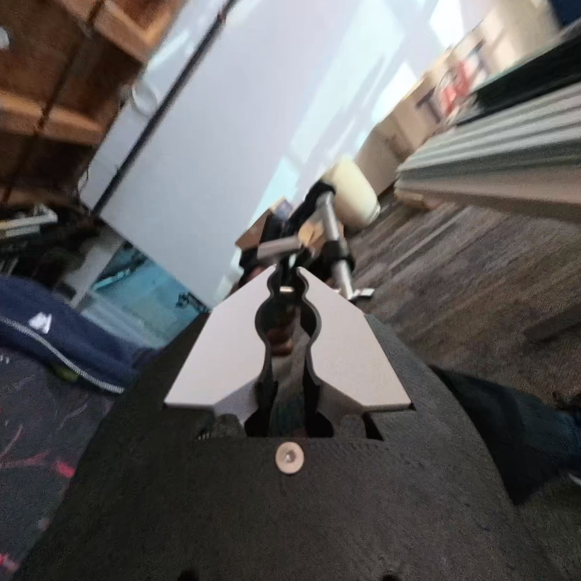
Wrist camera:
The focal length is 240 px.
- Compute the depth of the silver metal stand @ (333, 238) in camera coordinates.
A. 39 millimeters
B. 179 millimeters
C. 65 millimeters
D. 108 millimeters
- B.
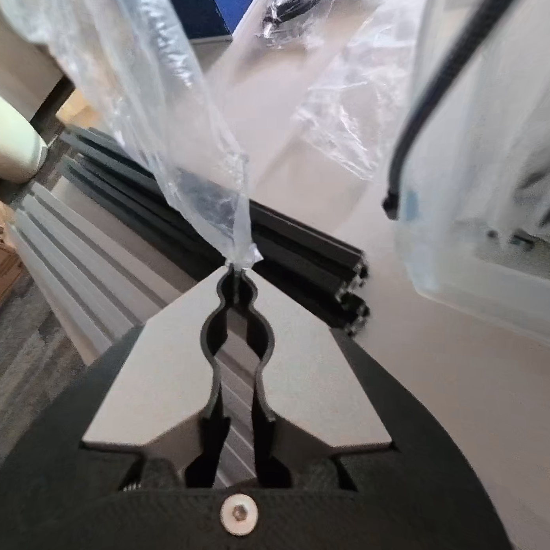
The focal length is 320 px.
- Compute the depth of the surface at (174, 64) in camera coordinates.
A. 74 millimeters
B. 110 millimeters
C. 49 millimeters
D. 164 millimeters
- B.
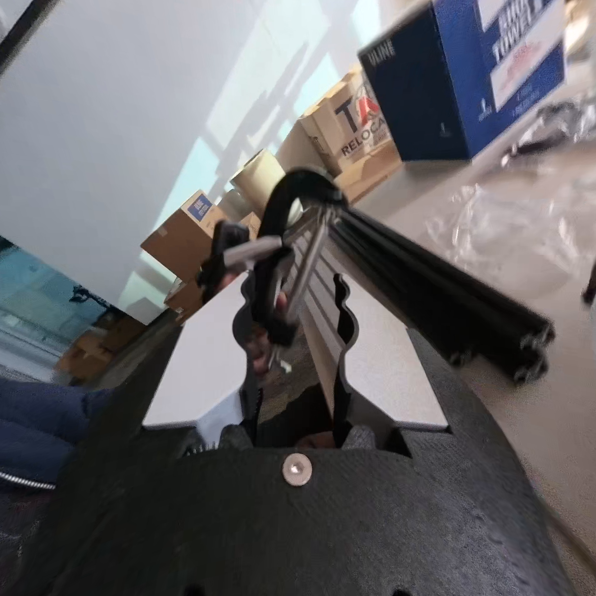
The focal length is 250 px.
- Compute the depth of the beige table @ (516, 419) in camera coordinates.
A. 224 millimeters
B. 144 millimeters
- A.
